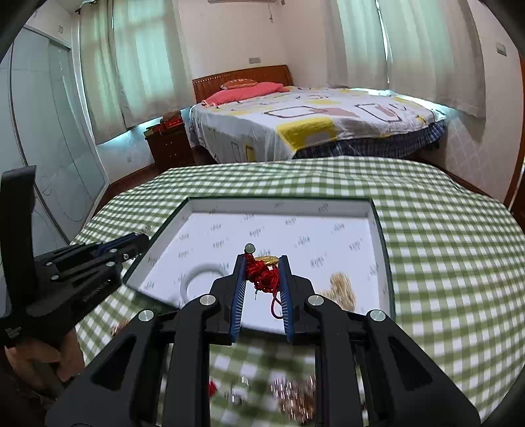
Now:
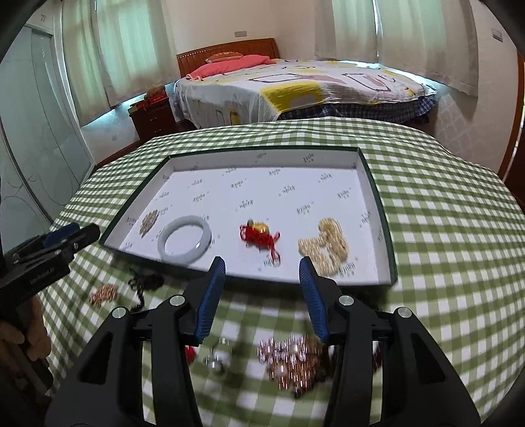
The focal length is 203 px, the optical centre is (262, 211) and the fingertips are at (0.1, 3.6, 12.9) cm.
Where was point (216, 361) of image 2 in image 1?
[235, 395]
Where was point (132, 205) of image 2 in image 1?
[153, 245]
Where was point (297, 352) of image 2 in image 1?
[306, 390]
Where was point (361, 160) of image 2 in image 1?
[373, 211]
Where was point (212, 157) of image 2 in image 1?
[230, 202]
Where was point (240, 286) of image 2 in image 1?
[258, 334]
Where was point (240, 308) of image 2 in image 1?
[257, 352]
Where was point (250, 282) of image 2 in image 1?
[266, 333]
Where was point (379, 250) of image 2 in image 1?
[383, 302]
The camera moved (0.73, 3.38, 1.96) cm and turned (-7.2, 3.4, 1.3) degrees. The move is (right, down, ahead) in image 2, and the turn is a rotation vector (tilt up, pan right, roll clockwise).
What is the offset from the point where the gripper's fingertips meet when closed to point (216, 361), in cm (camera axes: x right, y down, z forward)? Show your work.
In image 1: (235, 395)
Lens distortion: too large to triangulate
Estimated depth ≈ 12.0 cm
Right of the camera ≈ -3.5 cm
Down from the camera ≈ 11.4 cm
Offset = (right, down, depth) − fingertips = (-3.5, 11.4, 12.0) − (0.1, 3.6, 12.9) = (-3.6, 7.8, -0.9) cm
Between the fingers? no
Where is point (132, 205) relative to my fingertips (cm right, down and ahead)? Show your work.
In image 1: (153, 245)
Lens distortion: too large to triangulate
Estimated depth ≈ 26.3 cm
Right of the camera ≈ -19.9 cm
Down from the camera ≈ -1.0 cm
Offset = (right, down, depth) − fingertips = (-19.9, -1.0, 26.3) − (0.1, 3.6, 12.9) = (-20.0, -4.6, 13.4) cm
Between the fingers? no
